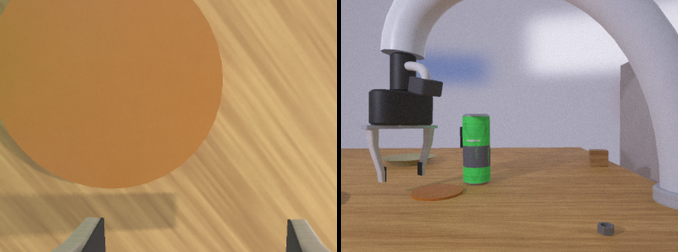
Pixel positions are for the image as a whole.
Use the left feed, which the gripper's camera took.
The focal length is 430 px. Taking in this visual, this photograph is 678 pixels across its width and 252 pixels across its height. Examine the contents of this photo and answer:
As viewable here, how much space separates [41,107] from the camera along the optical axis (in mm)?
163

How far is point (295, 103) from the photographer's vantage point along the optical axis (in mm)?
159

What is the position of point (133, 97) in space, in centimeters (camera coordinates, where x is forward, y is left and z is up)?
(16.0, 1.2, 1.1)

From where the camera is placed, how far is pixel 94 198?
0.175 meters

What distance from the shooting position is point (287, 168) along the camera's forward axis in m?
0.166

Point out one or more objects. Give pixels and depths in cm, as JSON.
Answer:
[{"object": "coaster", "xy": [105, 72], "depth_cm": 15.8}]

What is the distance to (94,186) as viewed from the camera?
169 millimetres

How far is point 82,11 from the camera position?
15.3 centimetres

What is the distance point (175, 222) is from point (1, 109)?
0.261 feet

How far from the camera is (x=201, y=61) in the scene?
0.506 feet

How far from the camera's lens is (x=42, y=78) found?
16.1cm

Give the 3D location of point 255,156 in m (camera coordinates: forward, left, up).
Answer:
(0.166, -0.034, -0.012)
